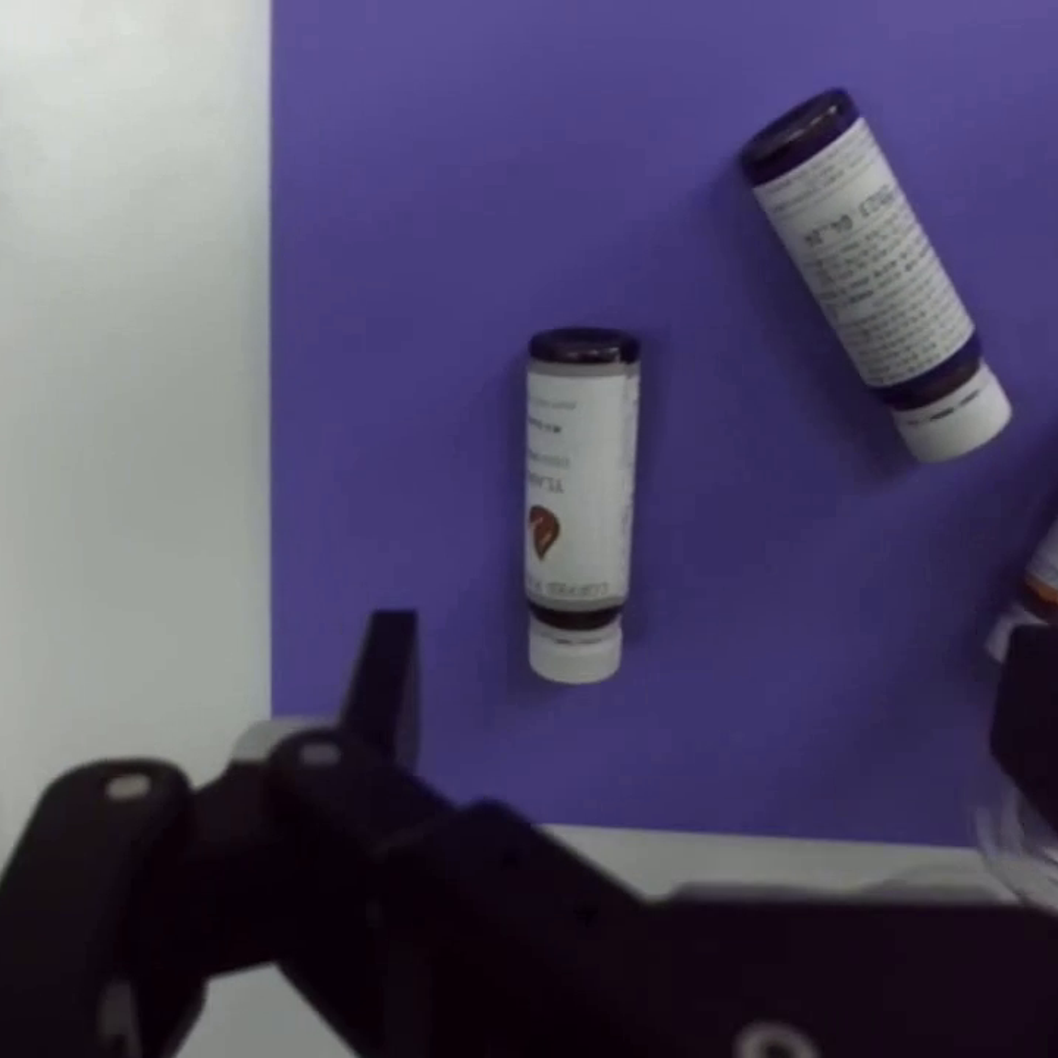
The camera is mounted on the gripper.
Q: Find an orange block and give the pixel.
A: There isn't an orange block in this view.
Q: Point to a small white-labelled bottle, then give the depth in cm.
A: (581,492), 23.5 cm
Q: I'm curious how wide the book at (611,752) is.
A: The camera can't see the book from here.
